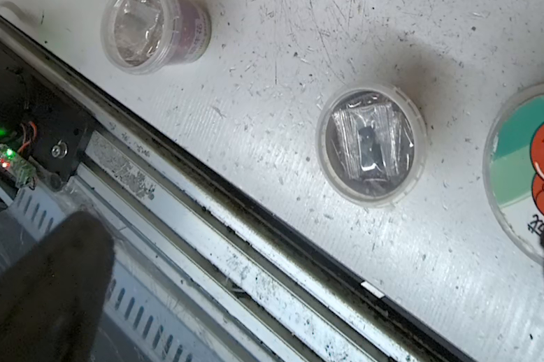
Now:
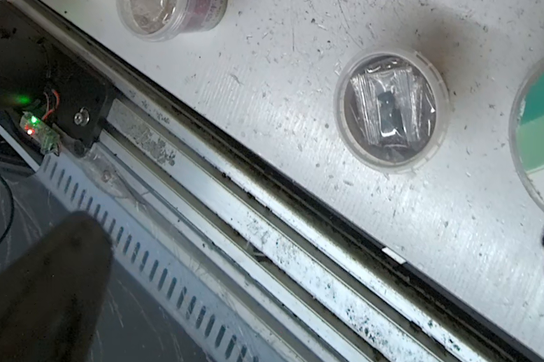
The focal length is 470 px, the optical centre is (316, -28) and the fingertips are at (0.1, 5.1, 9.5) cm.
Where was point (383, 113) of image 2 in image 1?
[363, 148]
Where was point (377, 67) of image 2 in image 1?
[358, 102]
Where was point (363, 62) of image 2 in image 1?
[345, 97]
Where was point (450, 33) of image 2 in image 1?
[428, 69]
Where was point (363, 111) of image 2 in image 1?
[344, 145]
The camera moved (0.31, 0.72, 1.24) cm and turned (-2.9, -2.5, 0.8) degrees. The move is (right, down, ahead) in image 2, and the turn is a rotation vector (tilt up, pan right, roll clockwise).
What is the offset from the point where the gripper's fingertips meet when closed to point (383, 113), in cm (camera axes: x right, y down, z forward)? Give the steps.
In image 1: (363, 148)
Lens distortion: small
Corrected for the turn = (363, 148) rotated by (2.9, 2.5, -0.8) degrees = (385, 121)
Parallax in y = 121 - 113 = 8 px, too small to triangulate
Depth ≈ 28.3 cm
Right of the camera ≈ 4.0 cm
Down from the camera ≈ 7.9 cm
Offset = (right, down, depth) - fingertips = (4.0, 7.9, 28.3) - (0.1, 5.1, 9.5) = (3.9, 2.8, 18.8) cm
Between the fingers? no
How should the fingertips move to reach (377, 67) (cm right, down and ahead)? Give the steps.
In image 1: (358, 102)
Lens distortion: small, but non-square pixels can throw off triangulation
Depth ≈ 29.1 cm
Right of the camera ≈ 3.8 cm
Down from the camera ≈ 5.5 cm
Offset = (right, down, depth) - fingertips = (3.8, 5.5, 29.1) - (0.1, 5.1, 9.5) = (3.7, 0.4, 19.6) cm
Between the fingers? no
